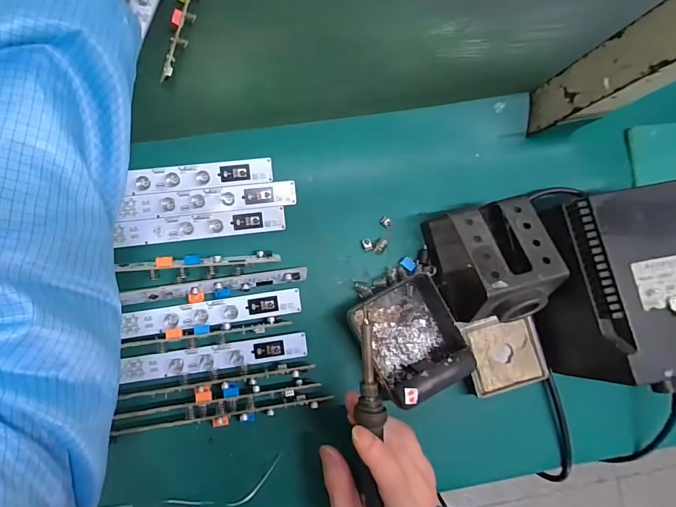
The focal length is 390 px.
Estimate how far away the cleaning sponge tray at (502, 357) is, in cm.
35.2
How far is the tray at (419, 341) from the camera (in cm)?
33.7
